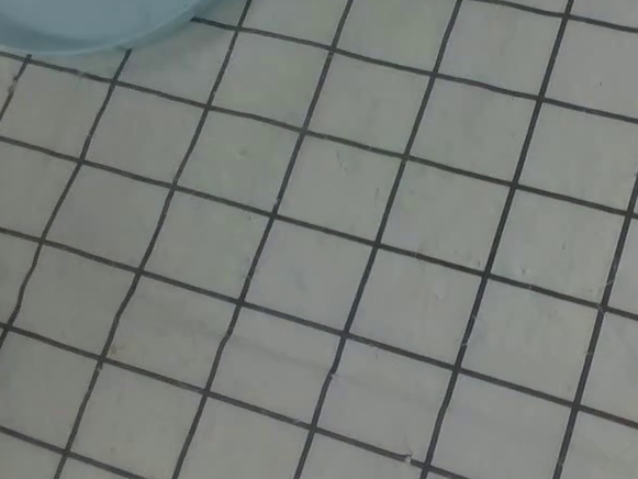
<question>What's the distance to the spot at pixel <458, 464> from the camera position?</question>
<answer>approx. 381mm</answer>
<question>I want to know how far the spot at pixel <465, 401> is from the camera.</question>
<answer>approx. 387mm</answer>
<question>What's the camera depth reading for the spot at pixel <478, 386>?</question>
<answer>approx. 387mm</answer>
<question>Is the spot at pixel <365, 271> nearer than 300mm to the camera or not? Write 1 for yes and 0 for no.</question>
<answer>0</answer>
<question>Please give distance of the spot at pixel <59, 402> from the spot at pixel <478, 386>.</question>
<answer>approx. 177mm</answer>
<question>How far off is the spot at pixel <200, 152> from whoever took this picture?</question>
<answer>approx. 449mm</answer>
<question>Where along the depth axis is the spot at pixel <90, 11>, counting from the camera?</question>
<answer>approx. 484mm</answer>
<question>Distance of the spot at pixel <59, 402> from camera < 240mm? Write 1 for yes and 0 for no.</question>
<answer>0</answer>
